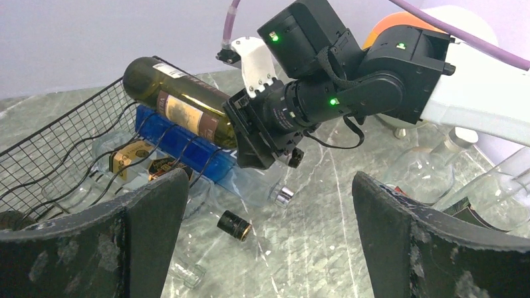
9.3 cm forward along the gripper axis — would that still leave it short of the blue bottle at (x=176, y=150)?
Yep
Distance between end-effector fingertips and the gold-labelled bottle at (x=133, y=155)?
36.5 cm
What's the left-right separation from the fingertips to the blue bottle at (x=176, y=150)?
Left by 17.5 cm
